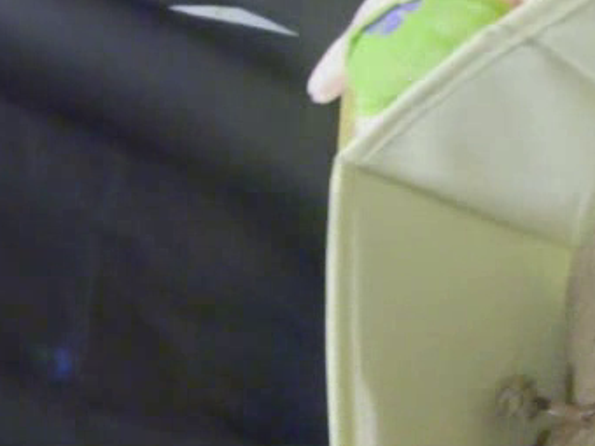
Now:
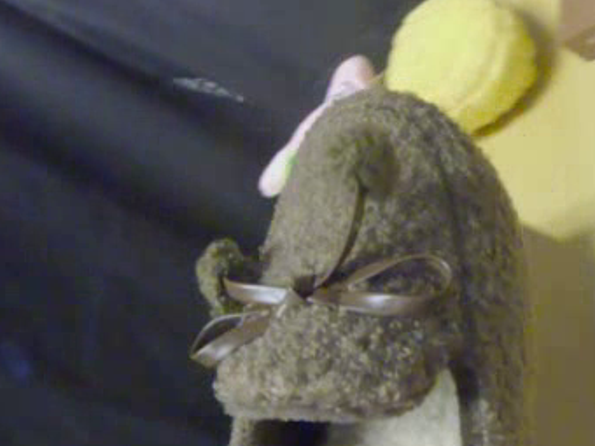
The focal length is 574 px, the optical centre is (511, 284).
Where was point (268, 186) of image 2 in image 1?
[319, 92]
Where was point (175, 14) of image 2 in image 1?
out of view
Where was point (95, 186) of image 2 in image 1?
[90, 127]
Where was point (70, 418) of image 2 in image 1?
[57, 433]
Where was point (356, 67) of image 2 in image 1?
out of view
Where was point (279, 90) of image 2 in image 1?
out of view
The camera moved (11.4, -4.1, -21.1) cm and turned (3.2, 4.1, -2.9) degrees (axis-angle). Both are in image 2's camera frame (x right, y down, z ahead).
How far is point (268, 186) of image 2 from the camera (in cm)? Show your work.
In image 1: (319, 92)
Lens distortion: too large to triangulate
Depth by eye: about 70.2 cm
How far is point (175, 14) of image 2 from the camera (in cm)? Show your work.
In image 1: out of view, so can't triangulate
Depth by eye: about 76.6 cm
